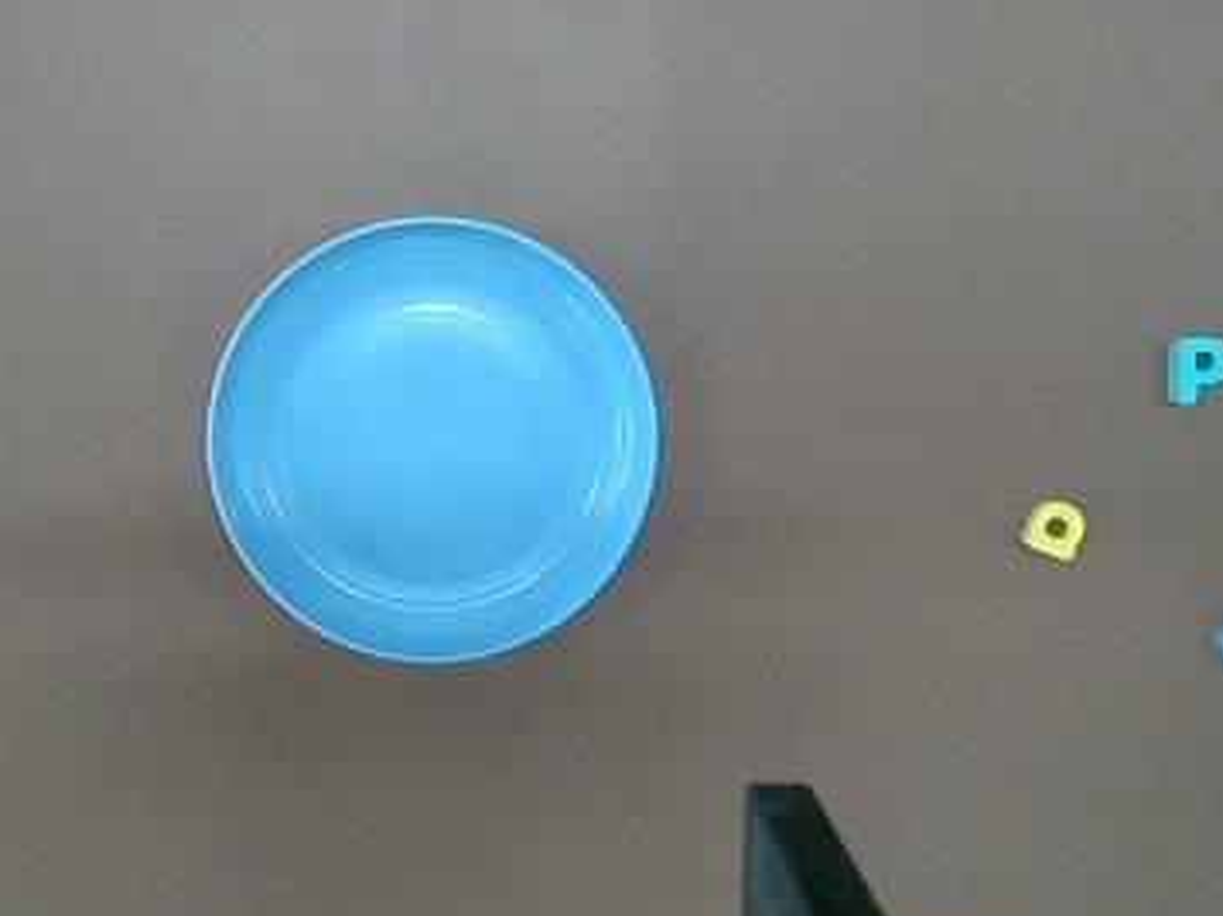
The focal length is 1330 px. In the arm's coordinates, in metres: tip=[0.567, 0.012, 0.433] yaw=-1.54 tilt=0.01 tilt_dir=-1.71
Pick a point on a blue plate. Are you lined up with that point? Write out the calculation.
Blue plate: at (435, 415)
Going straight down, the gripper lands at: (410, 365)
Error right in the image ≈ 0.010 m
Error up in the image ≈ -0.022 m
Image right, in the arm's axes = (cos(yaw), sin(yaw)) = (cos(-1.54), sin(-1.54)) = (0.031, -1.000)
Image up, in the arm's axes = (-sin(yaw), cos(yaw)) = (1.000, 0.031)
Move = error right × image right + error up × image up = 0.010 × (0.031, -1.000) + (-0.022) × (1.000, 0.031) = (-0.022, -0.011) m
Goal = tip + move = (0.567, 0.012) + (-0.022, -0.011) = (0.545, 0.001) m
Distance to move = √((-0.022)² + (-0.011)²) = 0.025 m
Lined up (within 0.02 m)? 0.025 ≥ 0.02, so no
